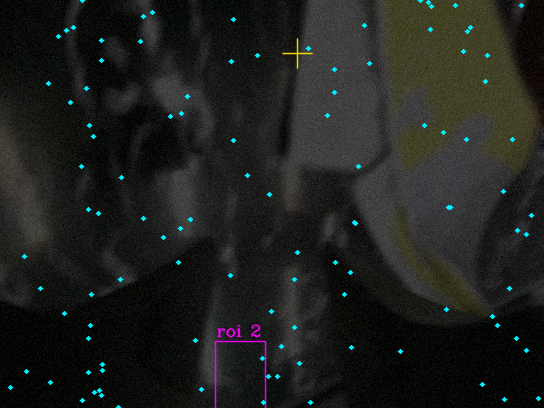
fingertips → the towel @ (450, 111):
7.9 inches.
